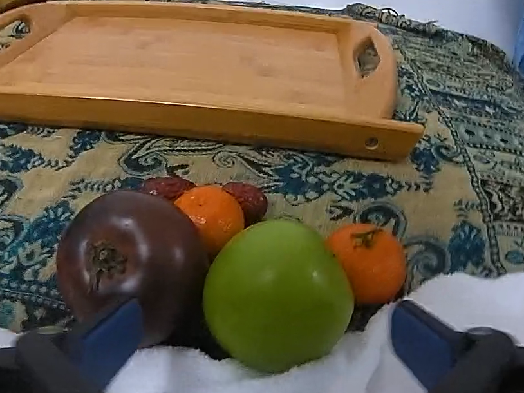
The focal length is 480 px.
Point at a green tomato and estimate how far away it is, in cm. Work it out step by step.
Location: (275, 296)
Opposite edges: (233, 237), (316, 358)
Apparent span = √((316 − 233)² + (358 − 237)²) = 147 px
Physical span ≈ 5.5 cm
Distance = focal length × physical span / apparent span = 480 × 5.5 / 147 = 18.0 cm
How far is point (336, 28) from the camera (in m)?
0.491
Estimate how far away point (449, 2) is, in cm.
74.6
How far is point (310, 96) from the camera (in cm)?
35.4
